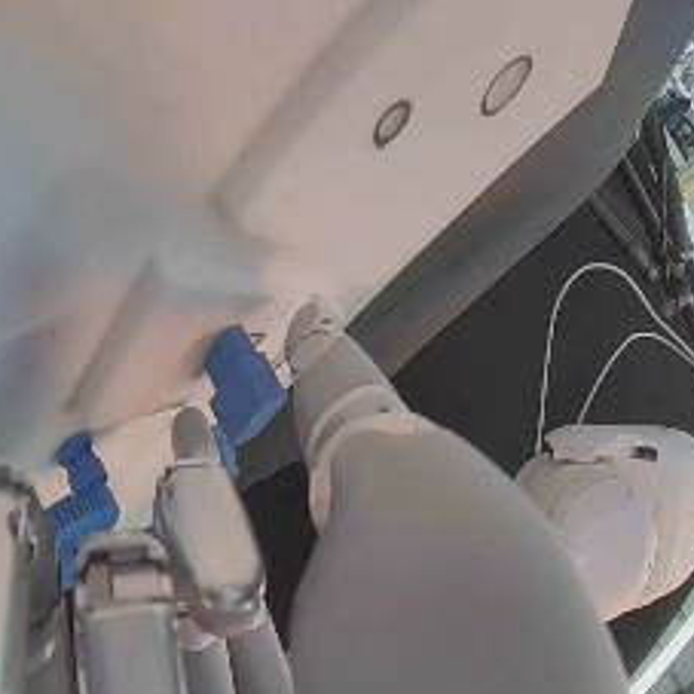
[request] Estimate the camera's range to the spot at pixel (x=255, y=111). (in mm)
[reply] Depth: 85 mm.
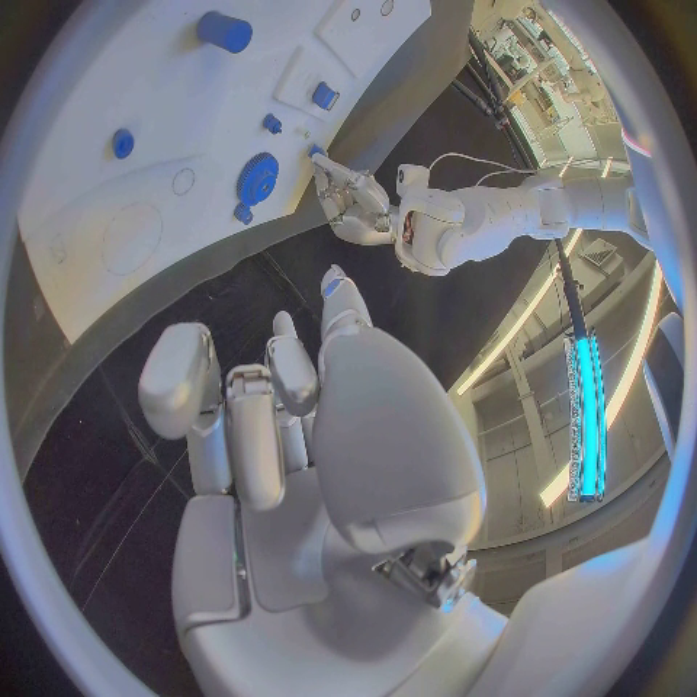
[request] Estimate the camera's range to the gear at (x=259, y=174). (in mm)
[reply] Depth: 188 mm.
